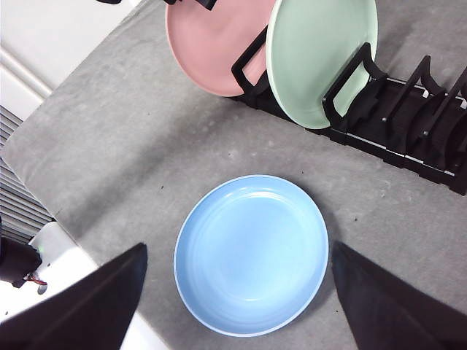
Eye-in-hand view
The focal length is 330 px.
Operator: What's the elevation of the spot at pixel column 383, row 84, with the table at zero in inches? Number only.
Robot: 0.7
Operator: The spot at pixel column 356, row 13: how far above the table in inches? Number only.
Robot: 3.7
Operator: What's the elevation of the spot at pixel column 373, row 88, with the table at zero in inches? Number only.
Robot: 0.9
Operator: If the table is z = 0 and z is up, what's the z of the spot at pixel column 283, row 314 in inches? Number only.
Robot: 0.7
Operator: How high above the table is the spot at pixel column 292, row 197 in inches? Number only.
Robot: 1.2
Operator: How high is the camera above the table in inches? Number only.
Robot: 15.6
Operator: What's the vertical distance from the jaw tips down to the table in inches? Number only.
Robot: 11.1
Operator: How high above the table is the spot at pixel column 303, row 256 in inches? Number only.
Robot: 0.6
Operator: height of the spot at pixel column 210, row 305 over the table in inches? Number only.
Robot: 0.6
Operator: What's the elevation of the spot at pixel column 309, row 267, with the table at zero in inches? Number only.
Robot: 0.7
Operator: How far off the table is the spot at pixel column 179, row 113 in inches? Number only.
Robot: 0.0
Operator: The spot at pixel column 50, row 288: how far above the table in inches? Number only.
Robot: 0.0
